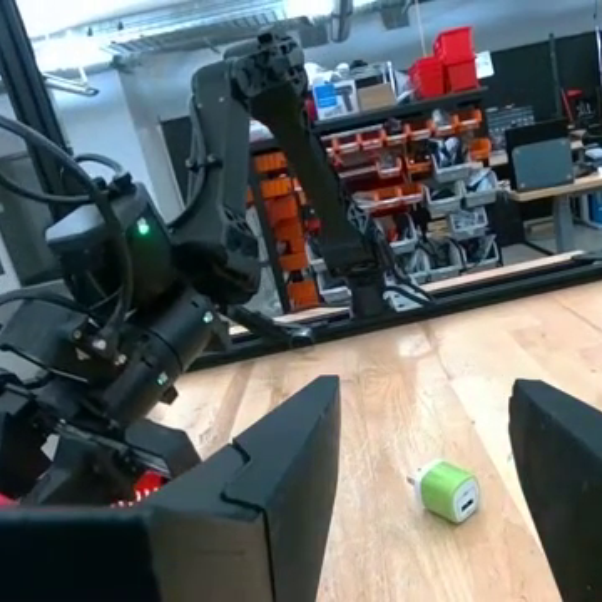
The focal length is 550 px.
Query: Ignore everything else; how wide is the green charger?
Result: 46 mm
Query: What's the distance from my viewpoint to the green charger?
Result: 359 mm
